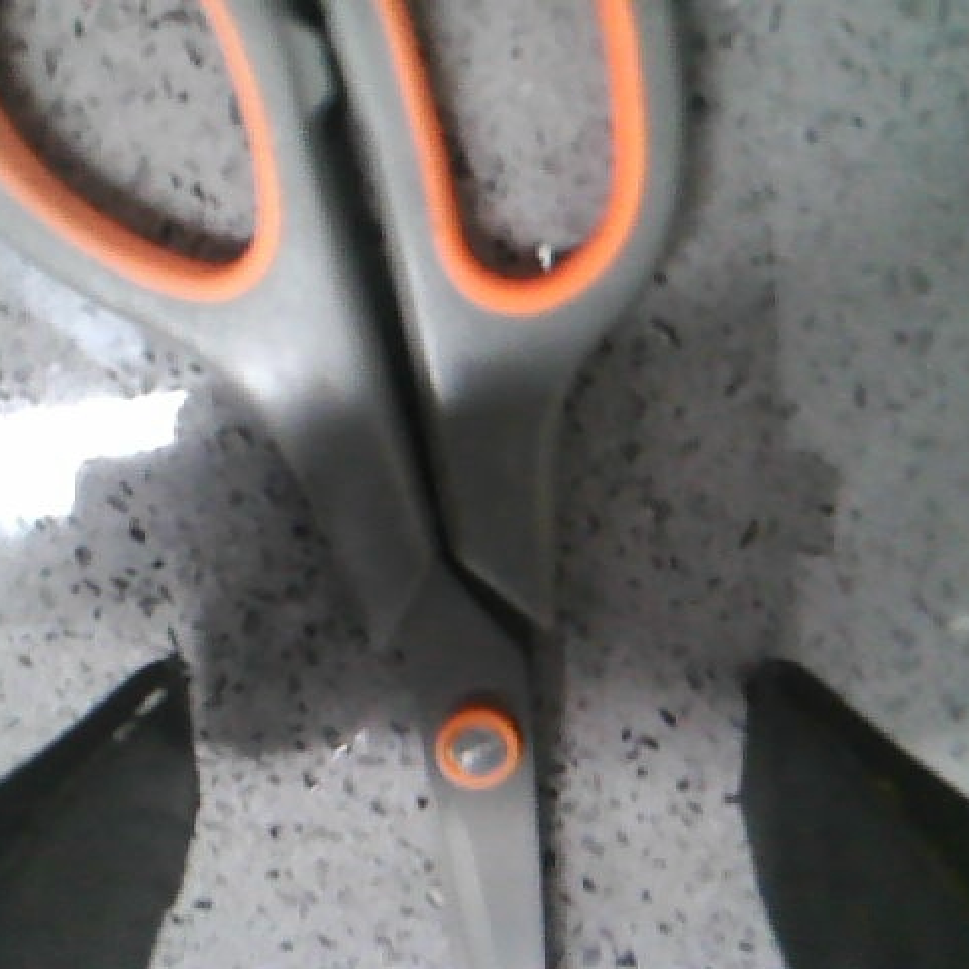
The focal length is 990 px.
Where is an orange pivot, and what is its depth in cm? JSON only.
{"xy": [479, 745], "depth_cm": 12.3}
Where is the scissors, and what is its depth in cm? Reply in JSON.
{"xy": [416, 404], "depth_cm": 11.5}
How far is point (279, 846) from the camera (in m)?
0.138
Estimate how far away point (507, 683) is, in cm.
12.3
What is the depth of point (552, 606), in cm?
11.9
